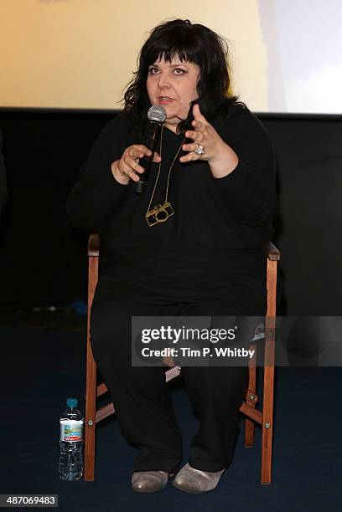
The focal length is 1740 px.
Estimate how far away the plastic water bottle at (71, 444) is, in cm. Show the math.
Edge pixels: (71, 398), (70, 481)
True span ≈ 24.0 cm
Span in pixels = sqrt((71 - 70)^2 + (481 - 398)^2) = 83 px
Depth = focal length * true span / span in pixels = 1740 * 24.0 / 83 = 503.1 cm
